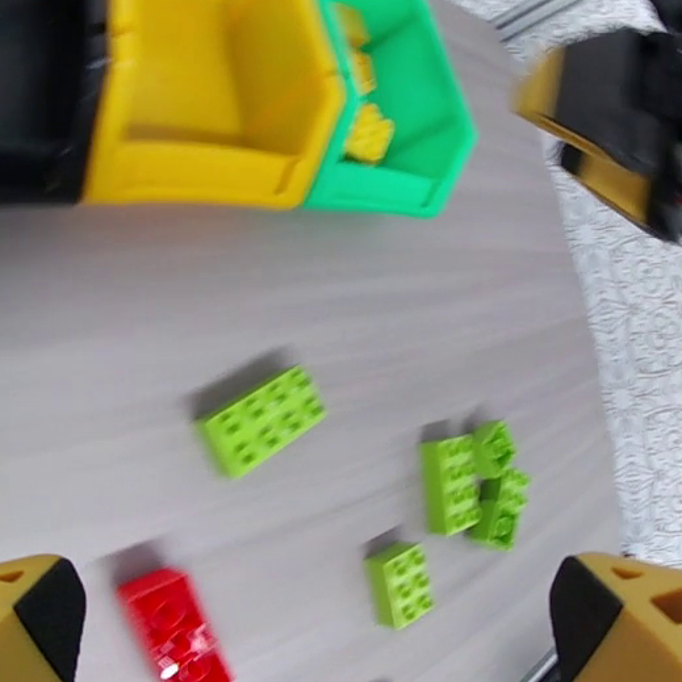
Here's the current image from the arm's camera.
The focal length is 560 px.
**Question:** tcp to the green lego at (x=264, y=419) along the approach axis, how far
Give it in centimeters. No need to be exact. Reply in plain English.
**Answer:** That'd be 16 cm.

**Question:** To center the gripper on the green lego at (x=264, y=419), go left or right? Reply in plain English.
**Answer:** I'm going with left.

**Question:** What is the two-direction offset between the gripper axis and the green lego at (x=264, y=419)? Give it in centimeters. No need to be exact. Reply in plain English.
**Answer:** The gripper should go 2 cm to the left and 8 cm down.

